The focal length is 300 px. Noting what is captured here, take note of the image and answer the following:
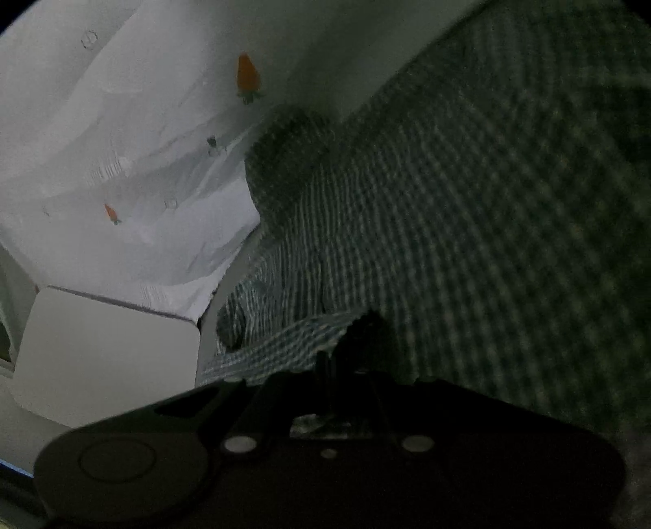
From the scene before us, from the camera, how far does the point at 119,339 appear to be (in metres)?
0.643

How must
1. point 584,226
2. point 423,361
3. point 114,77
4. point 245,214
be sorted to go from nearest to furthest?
point 584,226 < point 423,361 < point 114,77 < point 245,214

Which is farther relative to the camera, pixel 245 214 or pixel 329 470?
pixel 245 214

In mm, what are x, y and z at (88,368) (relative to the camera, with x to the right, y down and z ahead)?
(-648, 241, 585)

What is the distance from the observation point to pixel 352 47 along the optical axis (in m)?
0.237

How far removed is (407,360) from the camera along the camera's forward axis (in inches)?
5.77

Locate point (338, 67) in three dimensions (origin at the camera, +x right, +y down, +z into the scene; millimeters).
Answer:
(8, -222, 260)

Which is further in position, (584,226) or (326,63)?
(326,63)

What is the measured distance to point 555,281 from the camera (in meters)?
0.091

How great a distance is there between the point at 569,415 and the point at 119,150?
1.653ft

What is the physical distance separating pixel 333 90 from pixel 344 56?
4.4 centimetres

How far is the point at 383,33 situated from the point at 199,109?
0.739 feet

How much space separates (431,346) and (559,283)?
6.9 centimetres

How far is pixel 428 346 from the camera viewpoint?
140 millimetres

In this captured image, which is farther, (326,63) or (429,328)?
(326,63)

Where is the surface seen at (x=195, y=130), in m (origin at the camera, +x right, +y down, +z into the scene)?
(-0.170, -0.187, 0.319)

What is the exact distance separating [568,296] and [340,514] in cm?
10.5

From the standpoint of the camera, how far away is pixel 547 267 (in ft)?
0.314

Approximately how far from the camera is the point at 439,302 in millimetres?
142

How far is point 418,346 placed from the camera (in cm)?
14.4

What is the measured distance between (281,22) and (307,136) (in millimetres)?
137

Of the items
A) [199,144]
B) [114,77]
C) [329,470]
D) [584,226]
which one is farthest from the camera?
[199,144]

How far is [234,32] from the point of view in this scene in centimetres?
22.7
